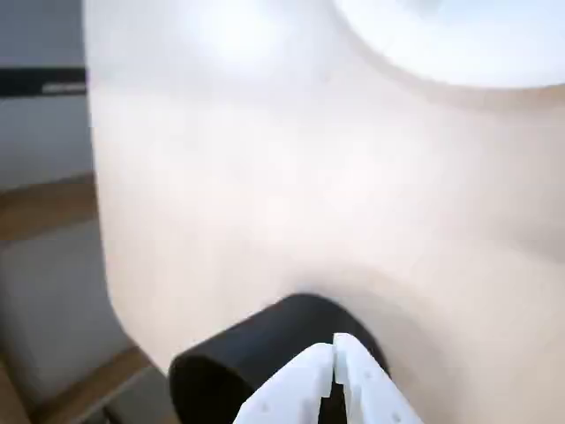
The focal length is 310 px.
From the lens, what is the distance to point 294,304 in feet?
0.74

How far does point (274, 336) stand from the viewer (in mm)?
189

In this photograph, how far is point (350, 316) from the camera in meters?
0.22

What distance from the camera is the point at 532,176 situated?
140 mm

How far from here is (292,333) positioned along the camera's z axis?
0.19 m
